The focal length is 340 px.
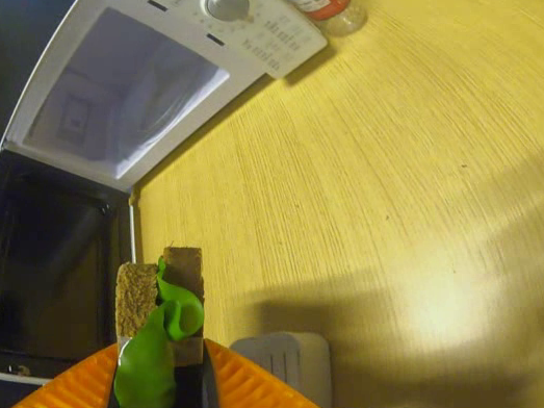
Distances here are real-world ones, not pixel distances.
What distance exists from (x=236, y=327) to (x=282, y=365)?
0.108 m

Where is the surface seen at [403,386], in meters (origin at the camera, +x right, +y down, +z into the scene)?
(0.103, 0.137, 0.192)

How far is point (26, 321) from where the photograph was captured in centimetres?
26.2

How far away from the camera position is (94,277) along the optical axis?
0.367m

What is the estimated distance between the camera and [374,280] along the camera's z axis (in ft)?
0.791

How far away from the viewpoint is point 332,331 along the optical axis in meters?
0.247

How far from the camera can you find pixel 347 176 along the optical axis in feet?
0.937

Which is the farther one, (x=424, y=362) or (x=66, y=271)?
(x=66, y=271)

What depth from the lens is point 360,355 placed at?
0.224 metres

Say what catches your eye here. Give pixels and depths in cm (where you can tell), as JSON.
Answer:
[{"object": "sandwich", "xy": [160, 297]}, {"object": "round dial", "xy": [228, 3], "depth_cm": 24.9}, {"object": "green lettuce leaf", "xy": [150, 385], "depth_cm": 9.0}, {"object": "desk", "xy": [403, 168], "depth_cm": 25.4}, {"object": "microwave", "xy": [165, 32], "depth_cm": 29.2}]

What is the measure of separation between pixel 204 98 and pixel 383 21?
0.791 feet

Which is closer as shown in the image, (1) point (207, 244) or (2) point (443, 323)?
(2) point (443, 323)

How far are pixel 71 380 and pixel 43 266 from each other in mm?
303

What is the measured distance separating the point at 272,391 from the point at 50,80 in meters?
0.401

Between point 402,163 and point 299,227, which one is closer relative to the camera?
point 402,163

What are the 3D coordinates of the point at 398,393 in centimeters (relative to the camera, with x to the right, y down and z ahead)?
(10.2, 14.4, 19.1)

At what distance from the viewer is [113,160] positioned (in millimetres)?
494

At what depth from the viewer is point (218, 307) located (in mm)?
331
